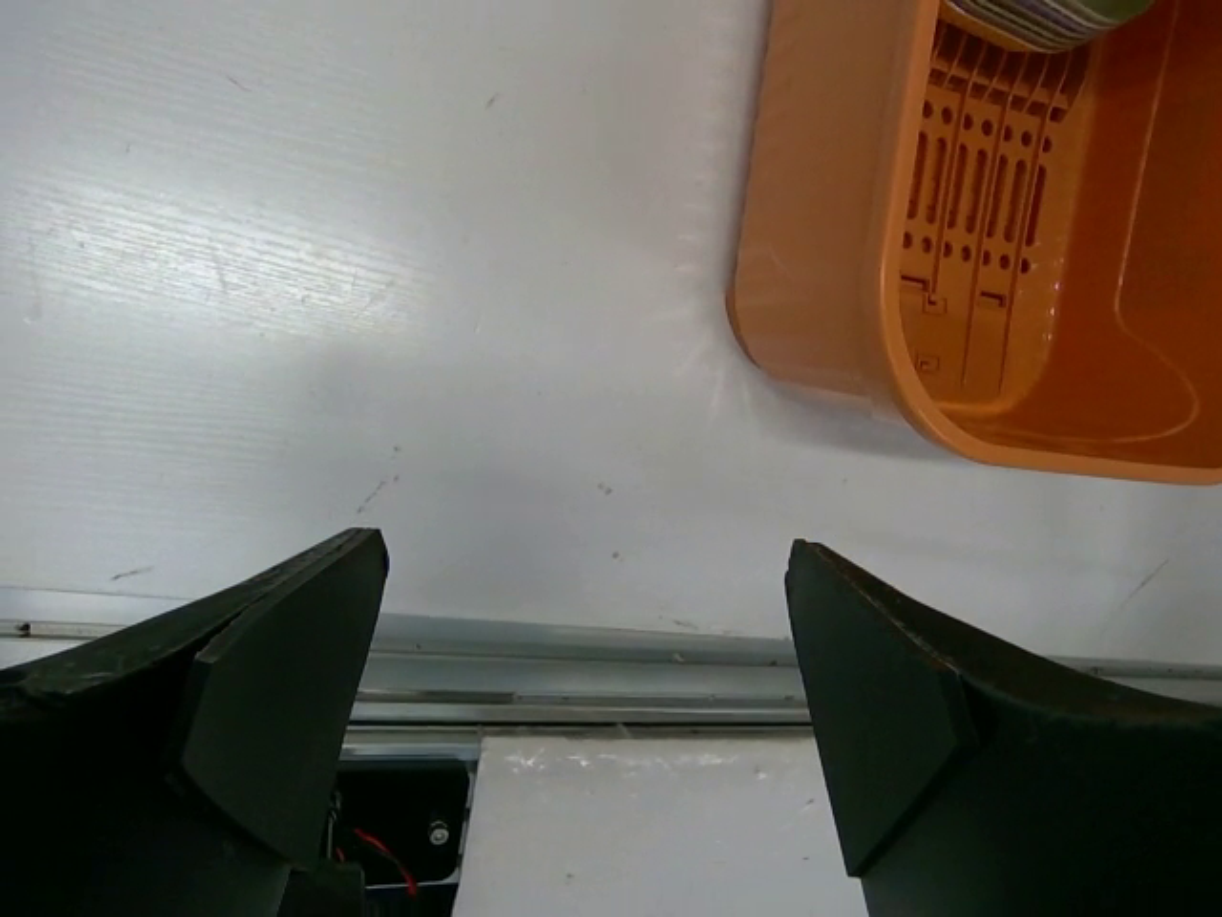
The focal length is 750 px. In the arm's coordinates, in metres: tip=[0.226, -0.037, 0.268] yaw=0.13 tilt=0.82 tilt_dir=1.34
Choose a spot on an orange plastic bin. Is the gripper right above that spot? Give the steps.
Orange plastic bin: pixel (982, 239)
Spot straight below the gripper: (427, 434)
Error right in the picture ≈ 0.342 m
Error up in the picture ≈ 0.116 m
Picture right, in the arm's axes = (cos(yaw), sin(yaw)) = (cos(0.13), sin(0.13)) = (0.992, 0.130)
Picture up, in the arm's axes = (-sin(yaw), cos(yaw)) = (-0.130, 0.992)
Move = error right * picture right + error up * picture up = 0.342 * (0.992, 0.130) + 0.116 * (-0.130, 0.992) = (0.324, 0.160) m
New position = tip + move = (0.226, -0.037) + (0.324, 0.160) = (0.550, 0.123) m
Distance to move = sqrt(0.324^2 + 0.160^2) = 0.361 m
Lined up (within 0.02 m)? 0.361 >= 0.02, so no
